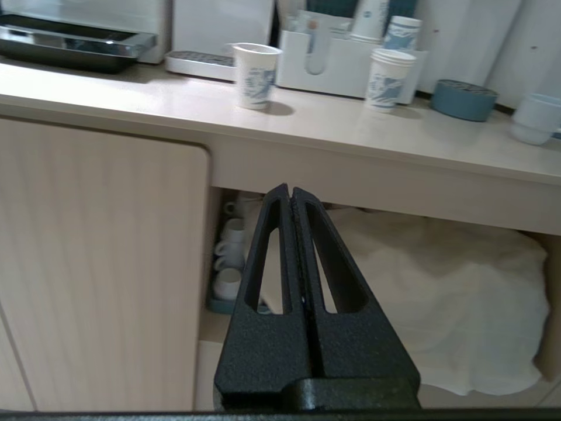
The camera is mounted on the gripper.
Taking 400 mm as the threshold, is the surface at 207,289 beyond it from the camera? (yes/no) yes
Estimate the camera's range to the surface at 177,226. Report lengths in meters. ~0.638 m
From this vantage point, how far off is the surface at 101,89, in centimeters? ~60.2 cm
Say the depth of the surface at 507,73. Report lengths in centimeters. ~86.6 cm
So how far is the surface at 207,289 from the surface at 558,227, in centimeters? ~68.6 cm
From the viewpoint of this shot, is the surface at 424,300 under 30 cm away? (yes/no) no
